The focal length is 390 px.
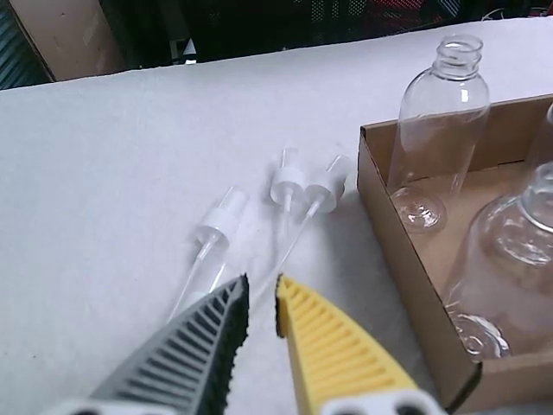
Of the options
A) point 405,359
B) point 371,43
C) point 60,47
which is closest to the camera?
point 405,359

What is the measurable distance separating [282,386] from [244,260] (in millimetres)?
79

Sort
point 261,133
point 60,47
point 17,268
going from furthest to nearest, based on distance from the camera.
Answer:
point 60,47
point 261,133
point 17,268

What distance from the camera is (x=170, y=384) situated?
0.082m

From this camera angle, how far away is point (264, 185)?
0.959 feet

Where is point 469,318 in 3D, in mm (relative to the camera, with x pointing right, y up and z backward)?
(101, -58, -206)

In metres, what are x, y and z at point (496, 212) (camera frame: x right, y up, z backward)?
(0.079, -0.001, -0.142)

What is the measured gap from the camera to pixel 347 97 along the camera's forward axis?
0.369 meters

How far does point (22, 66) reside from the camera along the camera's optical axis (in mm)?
1062

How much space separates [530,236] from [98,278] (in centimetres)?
23.0

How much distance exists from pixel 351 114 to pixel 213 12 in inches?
15.30

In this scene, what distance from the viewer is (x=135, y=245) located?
0.261 m

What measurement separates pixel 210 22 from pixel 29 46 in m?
0.753

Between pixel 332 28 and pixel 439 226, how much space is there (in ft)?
1.496

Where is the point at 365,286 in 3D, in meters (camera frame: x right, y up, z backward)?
(0.050, -0.044, -0.223)

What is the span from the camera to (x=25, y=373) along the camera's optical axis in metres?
0.206

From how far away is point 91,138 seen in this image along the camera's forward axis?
35.5 cm

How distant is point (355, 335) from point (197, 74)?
39.3 centimetres

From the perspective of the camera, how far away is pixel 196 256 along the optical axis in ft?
0.820

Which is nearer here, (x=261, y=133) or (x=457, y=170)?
(x=457, y=170)

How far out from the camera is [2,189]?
12.34 inches

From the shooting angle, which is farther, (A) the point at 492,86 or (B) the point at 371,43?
(B) the point at 371,43

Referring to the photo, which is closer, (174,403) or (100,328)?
(174,403)
